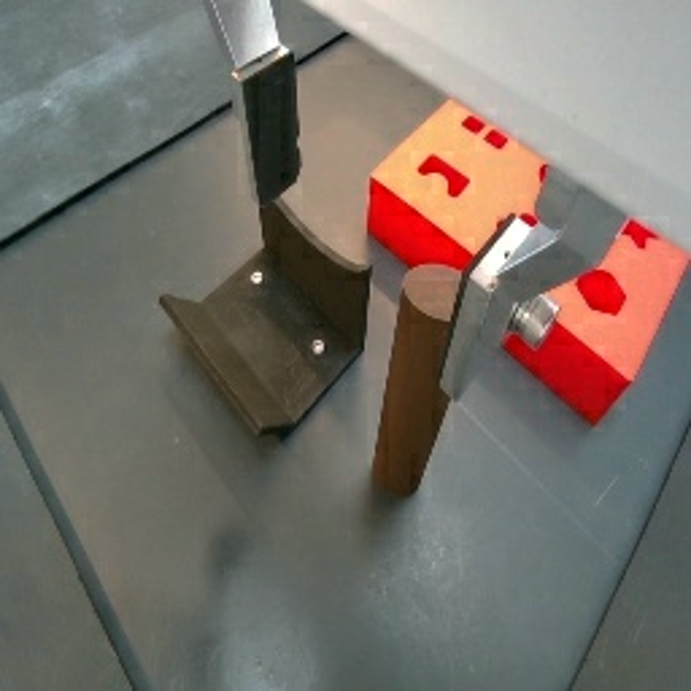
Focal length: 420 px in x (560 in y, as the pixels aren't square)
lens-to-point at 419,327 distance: 6.9 inches
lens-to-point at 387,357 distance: 13.4 inches
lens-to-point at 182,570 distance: 10.5 inches
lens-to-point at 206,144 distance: 17.9 inches
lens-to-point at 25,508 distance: 10.5 inches
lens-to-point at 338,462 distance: 11.9 inches
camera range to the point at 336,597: 10.4 inches
